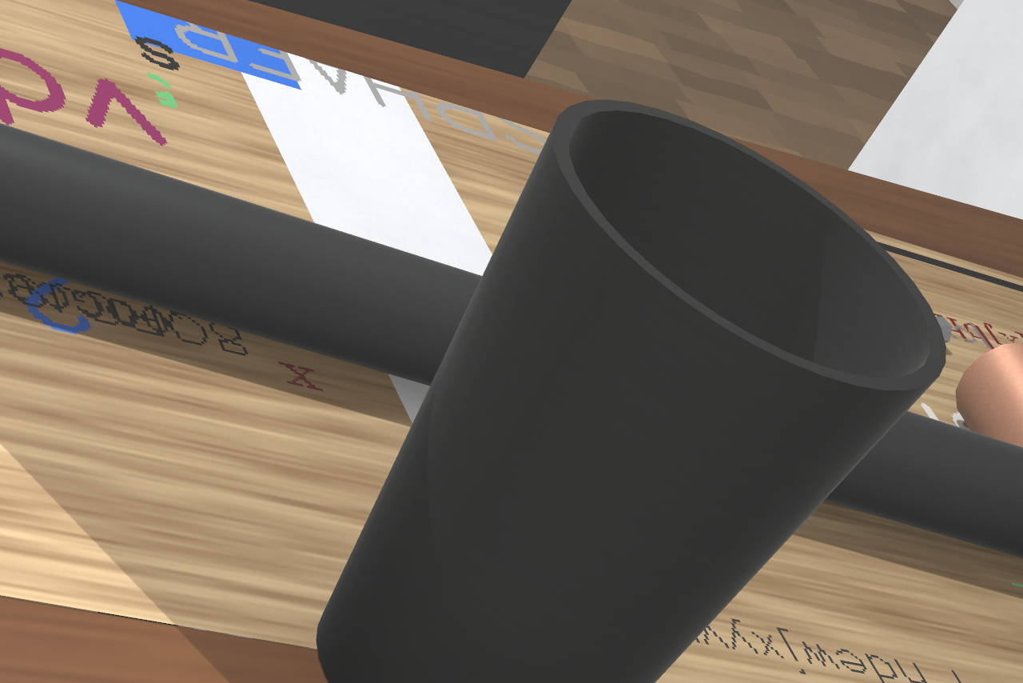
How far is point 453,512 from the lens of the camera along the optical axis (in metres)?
0.453

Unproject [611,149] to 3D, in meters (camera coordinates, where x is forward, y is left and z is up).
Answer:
(0.472, -0.017, 0.032)

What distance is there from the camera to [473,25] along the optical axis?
1.193 m

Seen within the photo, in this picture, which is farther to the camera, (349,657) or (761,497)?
(349,657)

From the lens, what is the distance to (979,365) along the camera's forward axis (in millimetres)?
700

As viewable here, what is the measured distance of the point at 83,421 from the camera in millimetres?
505

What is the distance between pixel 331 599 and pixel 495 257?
7.3 centimetres

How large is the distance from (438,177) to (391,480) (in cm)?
20.5

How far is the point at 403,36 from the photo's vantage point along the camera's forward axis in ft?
3.877

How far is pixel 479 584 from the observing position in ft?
1.485

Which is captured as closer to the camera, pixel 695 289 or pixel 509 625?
pixel 509 625

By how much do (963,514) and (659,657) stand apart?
0.613ft

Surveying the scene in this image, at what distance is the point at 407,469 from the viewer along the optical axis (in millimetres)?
465

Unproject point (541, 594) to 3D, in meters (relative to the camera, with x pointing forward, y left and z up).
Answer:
(0.449, -0.005, -0.040)

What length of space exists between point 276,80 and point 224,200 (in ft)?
0.410

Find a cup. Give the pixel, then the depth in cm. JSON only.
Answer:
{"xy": [627, 413], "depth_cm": 43.0}

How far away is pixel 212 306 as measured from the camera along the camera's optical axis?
542mm

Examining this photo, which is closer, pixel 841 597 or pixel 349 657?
pixel 349 657
